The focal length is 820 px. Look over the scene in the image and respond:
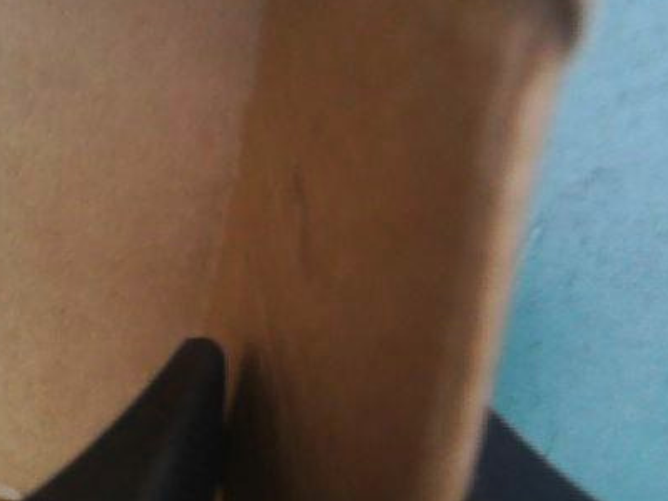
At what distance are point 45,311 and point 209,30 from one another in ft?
0.263

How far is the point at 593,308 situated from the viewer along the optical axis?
0.649 feet

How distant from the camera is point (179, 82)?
0.647 feet

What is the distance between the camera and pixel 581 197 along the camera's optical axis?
19.7cm

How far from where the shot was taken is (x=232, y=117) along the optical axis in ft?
0.647

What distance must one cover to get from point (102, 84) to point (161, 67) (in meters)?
0.015

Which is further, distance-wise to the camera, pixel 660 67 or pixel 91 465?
pixel 660 67

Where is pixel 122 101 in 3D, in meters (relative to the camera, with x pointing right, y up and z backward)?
(-0.052, 0.037, -0.198)

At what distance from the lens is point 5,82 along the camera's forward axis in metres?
0.200

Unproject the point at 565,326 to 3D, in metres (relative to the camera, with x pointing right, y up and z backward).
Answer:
(0.054, -0.018, -0.198)

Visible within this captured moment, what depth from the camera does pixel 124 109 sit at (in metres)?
0.199

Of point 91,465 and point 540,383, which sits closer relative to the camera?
point 91,465

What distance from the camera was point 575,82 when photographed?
0.195 m

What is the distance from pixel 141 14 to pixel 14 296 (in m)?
0.077

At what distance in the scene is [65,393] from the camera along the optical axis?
0.206 m
